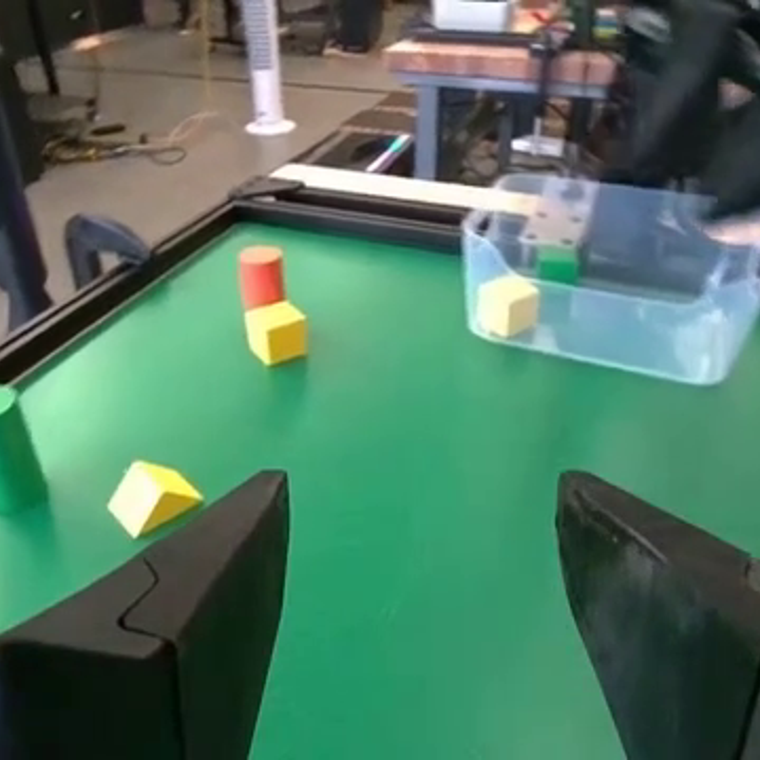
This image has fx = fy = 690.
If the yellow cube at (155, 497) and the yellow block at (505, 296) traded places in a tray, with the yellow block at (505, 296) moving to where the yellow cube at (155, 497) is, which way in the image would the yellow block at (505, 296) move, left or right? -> left
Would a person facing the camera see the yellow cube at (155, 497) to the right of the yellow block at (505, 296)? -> yes
